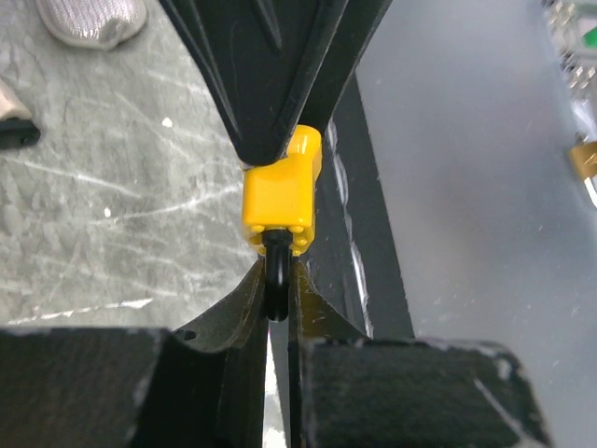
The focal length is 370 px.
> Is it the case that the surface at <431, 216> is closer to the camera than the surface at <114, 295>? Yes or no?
No.
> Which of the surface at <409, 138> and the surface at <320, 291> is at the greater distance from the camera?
The surface at <409, 138>.
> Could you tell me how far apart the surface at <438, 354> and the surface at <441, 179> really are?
46 cm.
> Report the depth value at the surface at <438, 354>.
3 cm.
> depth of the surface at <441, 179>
46 cm.
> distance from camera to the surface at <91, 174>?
33 cm.
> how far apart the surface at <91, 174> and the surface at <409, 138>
35 cm.
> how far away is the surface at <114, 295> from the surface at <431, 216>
35 cm.
